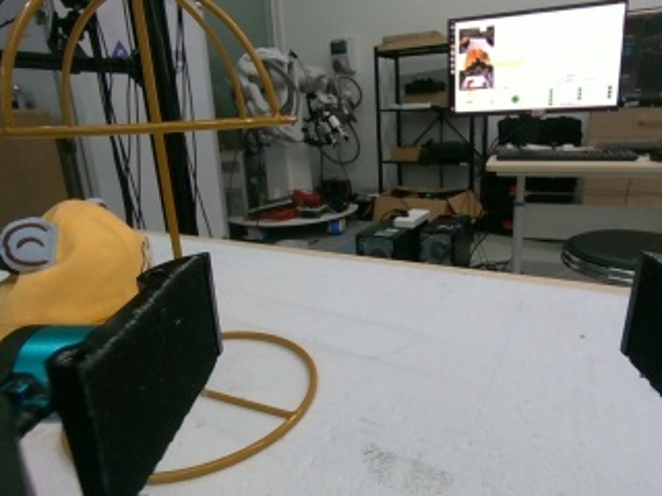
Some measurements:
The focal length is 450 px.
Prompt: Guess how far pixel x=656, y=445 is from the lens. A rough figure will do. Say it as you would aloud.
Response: twenty-three centimetres

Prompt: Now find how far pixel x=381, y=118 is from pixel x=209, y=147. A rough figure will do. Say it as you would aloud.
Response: one hundred forty-seven centimetres

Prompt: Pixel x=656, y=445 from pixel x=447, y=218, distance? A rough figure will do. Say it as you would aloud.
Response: one hundred eighty-nine centimetres

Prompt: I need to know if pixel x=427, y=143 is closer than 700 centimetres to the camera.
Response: yes

